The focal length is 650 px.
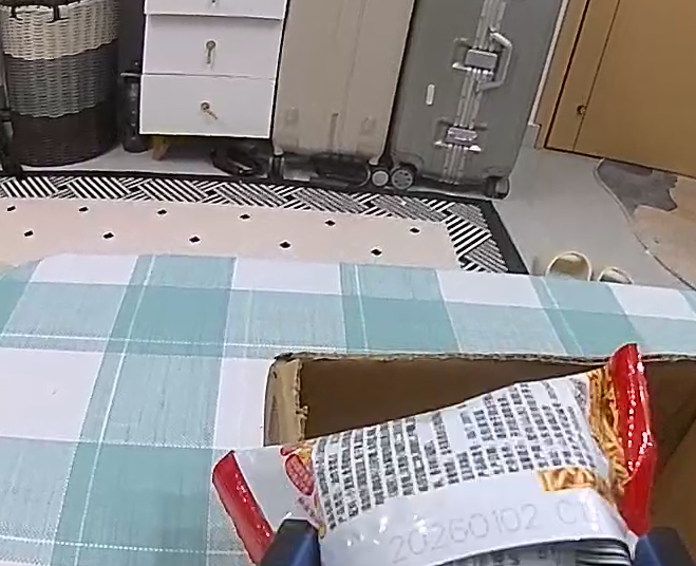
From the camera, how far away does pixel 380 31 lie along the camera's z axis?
1.716 m

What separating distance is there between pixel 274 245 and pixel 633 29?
2008mm

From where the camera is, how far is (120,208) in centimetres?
167.4

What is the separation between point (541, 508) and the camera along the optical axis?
11.7 cm

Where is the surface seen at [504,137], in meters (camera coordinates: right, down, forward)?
(0.452, -0.442, 1.876)

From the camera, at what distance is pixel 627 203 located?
236.2 cm

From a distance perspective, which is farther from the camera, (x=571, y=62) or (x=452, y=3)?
(x=571, y=62)

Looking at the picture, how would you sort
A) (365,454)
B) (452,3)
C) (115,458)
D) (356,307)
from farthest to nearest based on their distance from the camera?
(452,3)
(356,307)
(115,458)
(365,454)

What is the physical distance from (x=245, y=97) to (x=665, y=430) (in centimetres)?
172.0

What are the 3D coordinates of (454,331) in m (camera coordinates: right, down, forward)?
(0.088, 0.039, 0.532)

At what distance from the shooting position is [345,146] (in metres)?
1.900

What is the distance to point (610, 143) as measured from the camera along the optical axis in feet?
9.262

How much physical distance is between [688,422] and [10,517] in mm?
400

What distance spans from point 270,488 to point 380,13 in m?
1.726

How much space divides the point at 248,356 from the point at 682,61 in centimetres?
289.3

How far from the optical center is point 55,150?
1.897 m

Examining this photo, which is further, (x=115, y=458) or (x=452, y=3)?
(x=452, y=3)

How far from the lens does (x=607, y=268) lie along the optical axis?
1.820 meters

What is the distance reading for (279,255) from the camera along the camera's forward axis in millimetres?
1535

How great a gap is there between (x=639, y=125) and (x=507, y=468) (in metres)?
3.065

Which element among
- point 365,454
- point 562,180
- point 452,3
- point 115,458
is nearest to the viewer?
point 365,454

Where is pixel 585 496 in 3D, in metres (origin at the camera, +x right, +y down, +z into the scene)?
(0.047, 0.042, 0.118)

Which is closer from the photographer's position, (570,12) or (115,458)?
(115,458)
